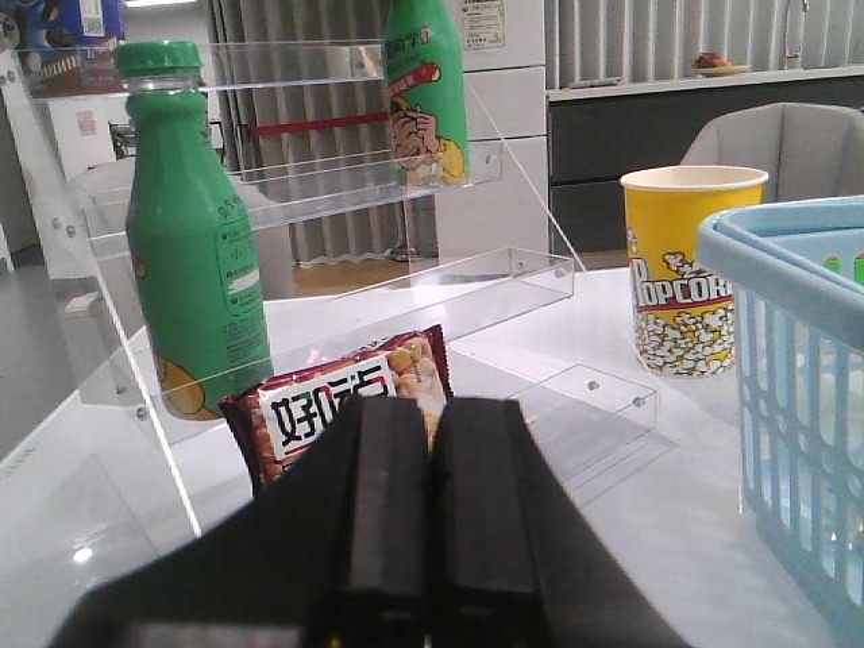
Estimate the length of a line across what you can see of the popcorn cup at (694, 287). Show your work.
Real size: about 19.6 cm
Opposite edges: (694, 166), (694, 375)
Size in the image = 375 - 166 = 209 px
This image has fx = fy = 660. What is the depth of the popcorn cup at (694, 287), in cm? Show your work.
Depth = focal length * real size / size in the image = 660 * 19.6 / 209 = 61.9 cm
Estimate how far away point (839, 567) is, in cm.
31.5
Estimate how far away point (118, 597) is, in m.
0.061
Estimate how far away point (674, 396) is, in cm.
57.6
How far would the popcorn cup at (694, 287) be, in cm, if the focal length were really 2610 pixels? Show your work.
Depth = focal length * real size / size in the image = 2610 * 19.6 / 209 = 244.8 cm
